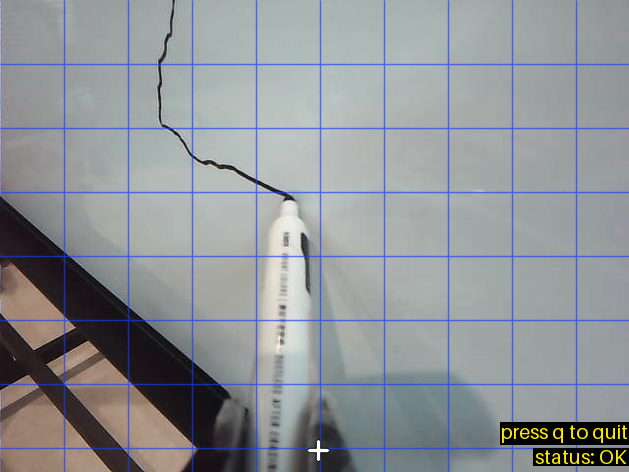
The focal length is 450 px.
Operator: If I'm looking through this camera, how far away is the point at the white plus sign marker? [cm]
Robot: 8.0
